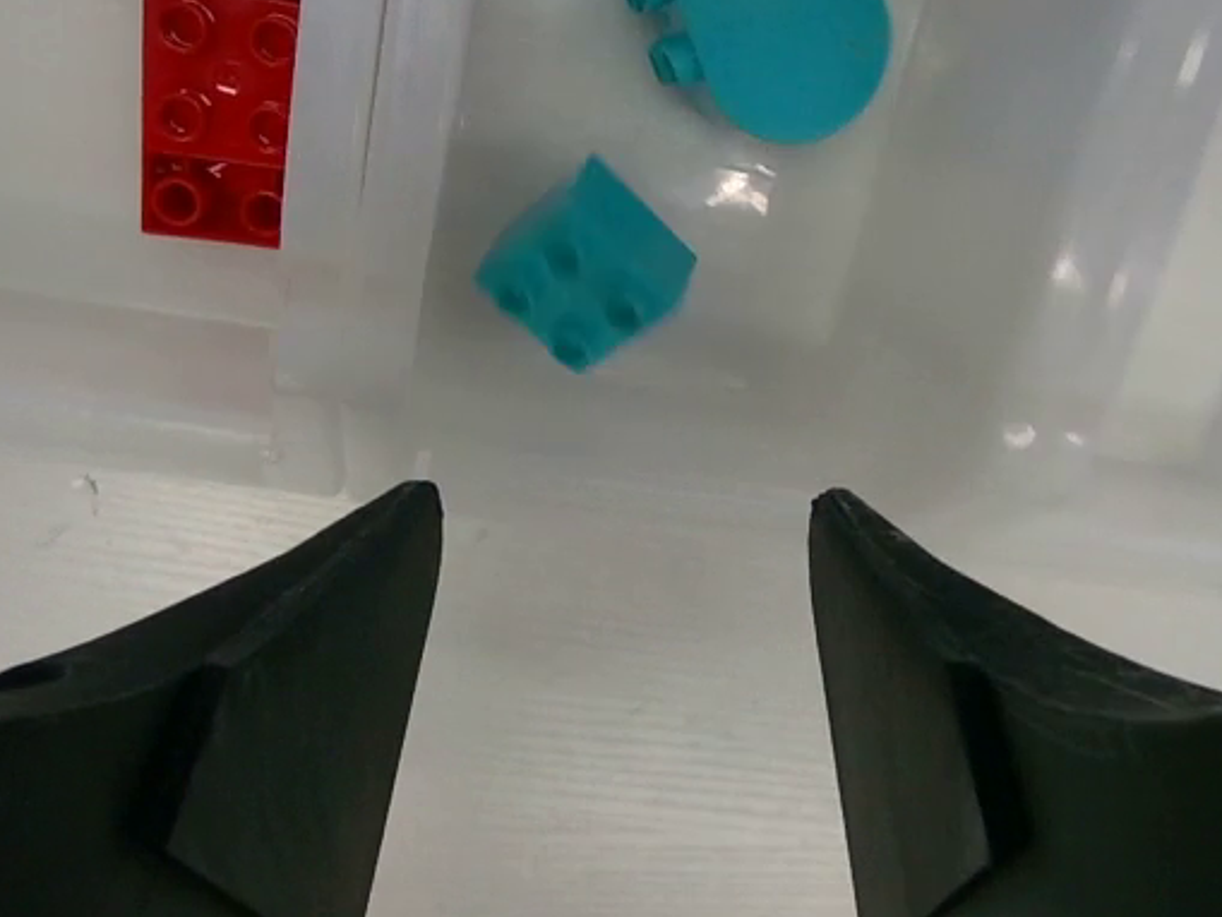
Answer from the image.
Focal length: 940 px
If a caption for this image read 'the small cyan brick at (586, 260) is on the left, the red brick at (219, 61) is on the right', would the caption contain an error?
=> yes
Drag the red brick at (219, 61) horizontally toward the nearest side edge of the frame. Which of its sides is at the front, left or right?
=> left
Scanning the photo from top to bottom, do you reach the small cyan brick at (586, 260) after the red brick at (219, 61)?
=> yes
Tearing strips off a print of this image starting at its top, which of the small cyan brick at (586, 260) or the red brick at (219, 61) is torn away first?
=> the red brick
